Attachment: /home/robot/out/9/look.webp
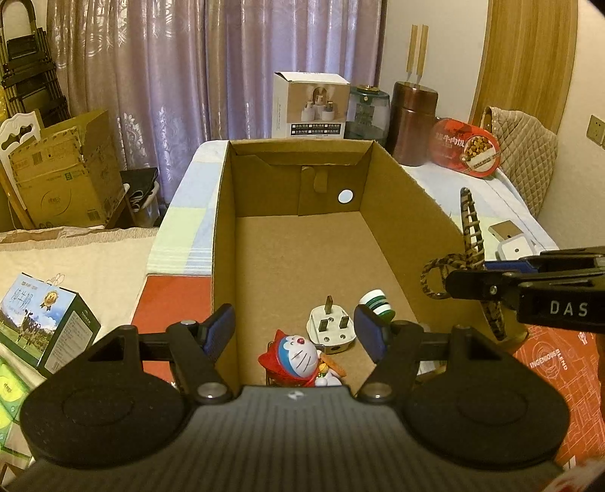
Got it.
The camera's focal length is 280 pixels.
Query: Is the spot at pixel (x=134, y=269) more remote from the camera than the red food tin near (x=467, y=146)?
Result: Yes.
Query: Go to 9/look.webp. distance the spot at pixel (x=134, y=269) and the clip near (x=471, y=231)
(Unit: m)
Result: About 0.770 meters.
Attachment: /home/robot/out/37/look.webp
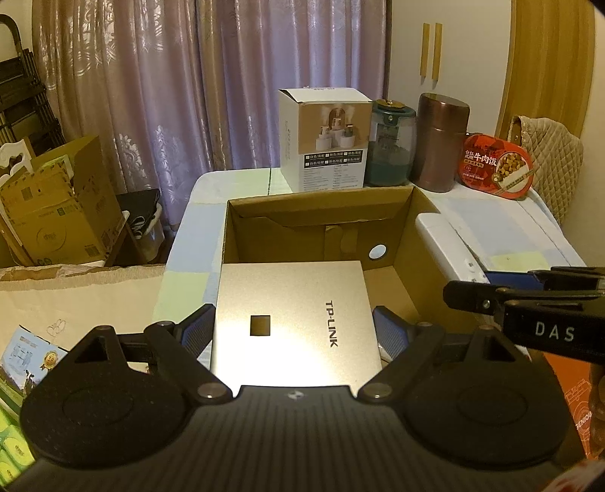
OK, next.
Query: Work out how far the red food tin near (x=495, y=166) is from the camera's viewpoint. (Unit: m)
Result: About 0.505 meters.
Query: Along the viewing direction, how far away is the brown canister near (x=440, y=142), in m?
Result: About 0.478 meters.
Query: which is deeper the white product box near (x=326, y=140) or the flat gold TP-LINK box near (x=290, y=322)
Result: The white product box.
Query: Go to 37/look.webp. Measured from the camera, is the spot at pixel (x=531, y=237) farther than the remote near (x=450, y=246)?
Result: Yes.
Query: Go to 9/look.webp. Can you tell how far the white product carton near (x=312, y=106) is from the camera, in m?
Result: About 0.512 meters.
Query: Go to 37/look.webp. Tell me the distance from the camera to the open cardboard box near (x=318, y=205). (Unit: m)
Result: About 0.290 meters.
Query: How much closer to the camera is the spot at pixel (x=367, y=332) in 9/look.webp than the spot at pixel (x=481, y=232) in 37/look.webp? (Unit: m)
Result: 0.317 meters.
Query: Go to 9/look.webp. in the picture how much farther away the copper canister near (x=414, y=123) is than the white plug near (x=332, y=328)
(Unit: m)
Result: About 0.295 meters.
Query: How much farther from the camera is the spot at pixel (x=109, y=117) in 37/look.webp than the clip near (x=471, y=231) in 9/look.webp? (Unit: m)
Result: 0.978 meters.
